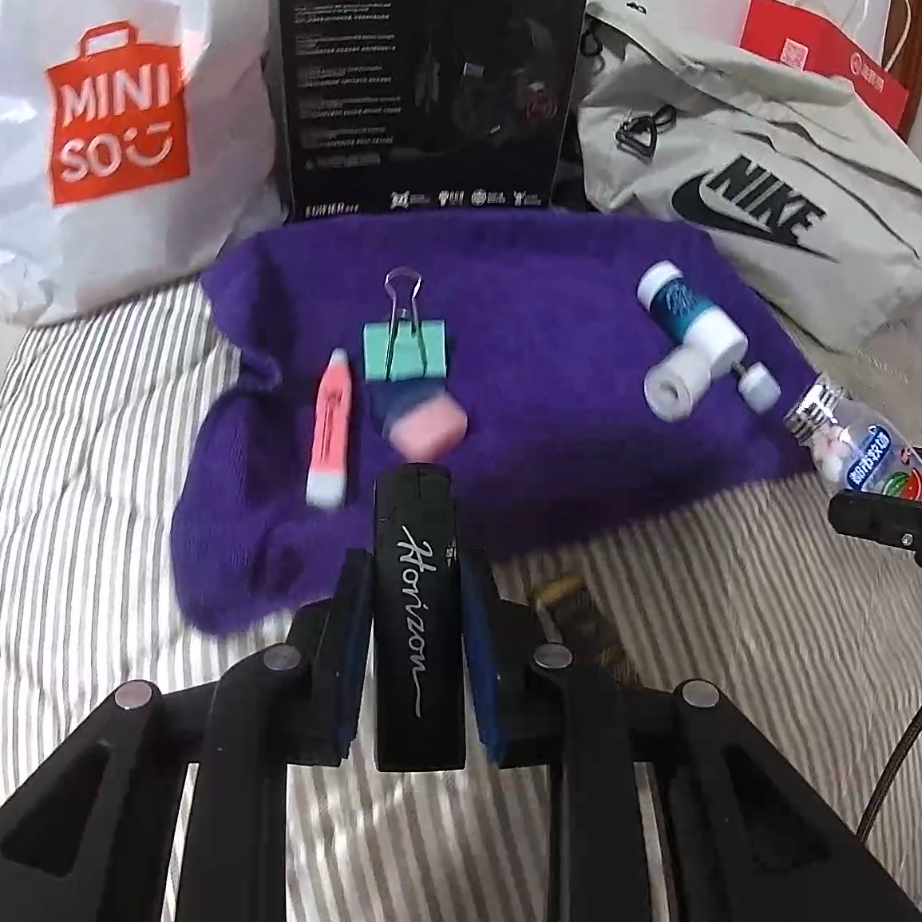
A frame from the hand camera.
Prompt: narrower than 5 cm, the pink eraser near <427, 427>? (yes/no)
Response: yes

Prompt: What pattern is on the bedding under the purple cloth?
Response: The bedding has a pattern of narrow stripes.

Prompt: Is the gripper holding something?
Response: Yes, the gripper is holding a black object.

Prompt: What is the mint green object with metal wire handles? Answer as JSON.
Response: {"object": "binder clip"}

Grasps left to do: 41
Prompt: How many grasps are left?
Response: 41 grasps

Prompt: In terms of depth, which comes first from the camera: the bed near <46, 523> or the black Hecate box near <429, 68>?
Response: the bed

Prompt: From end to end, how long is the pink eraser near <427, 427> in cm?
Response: about 3.5 cm

